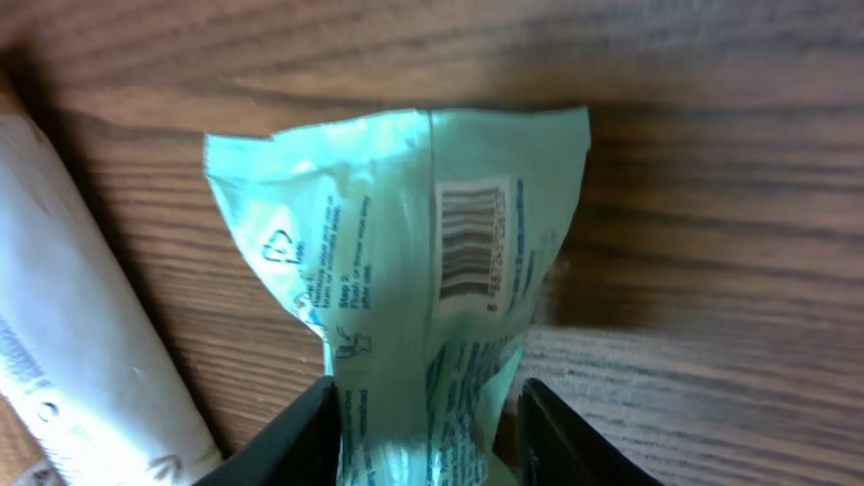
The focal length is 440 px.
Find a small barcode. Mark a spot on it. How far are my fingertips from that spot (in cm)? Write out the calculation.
Where the fingertips would meet: pixel (427, 402), depth: about 9.5 cm
Small barcode: pixel (473, 203), depth: about 8.4 cm
Forward = object depth - fingertip depth = 8.4 - 9.5 = -1.1 cm
Right of the fingertips: about 0.9 cm
Down from the fingertips: about -4.2 cm
Distance = sqrt(forward^2 + right^2 + down^2) = sqrt((-1.1)^2 + 0.9^2 + (-4.2)^2) = 4.4 cm
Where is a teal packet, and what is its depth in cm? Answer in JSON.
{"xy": [397, 209], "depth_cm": 8.4}
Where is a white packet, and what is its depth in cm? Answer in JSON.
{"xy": [95, 390], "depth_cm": 13.1}
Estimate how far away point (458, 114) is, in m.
0.098
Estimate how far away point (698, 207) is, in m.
0.094
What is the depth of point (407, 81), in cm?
10.7
